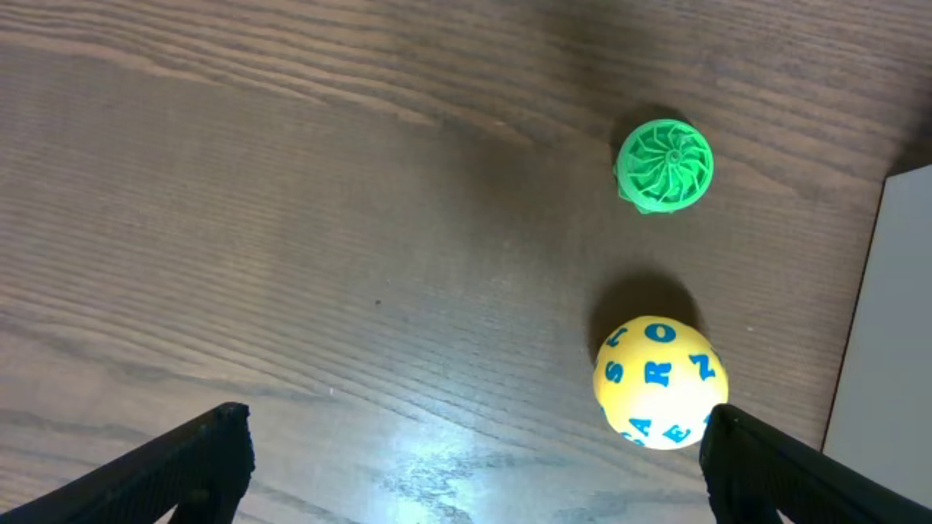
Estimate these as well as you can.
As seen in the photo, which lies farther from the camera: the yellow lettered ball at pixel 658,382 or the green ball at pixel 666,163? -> the green ball
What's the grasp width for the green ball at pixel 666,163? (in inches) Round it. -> 2 in
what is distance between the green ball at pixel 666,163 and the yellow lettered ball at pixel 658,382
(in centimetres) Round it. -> 12 cm
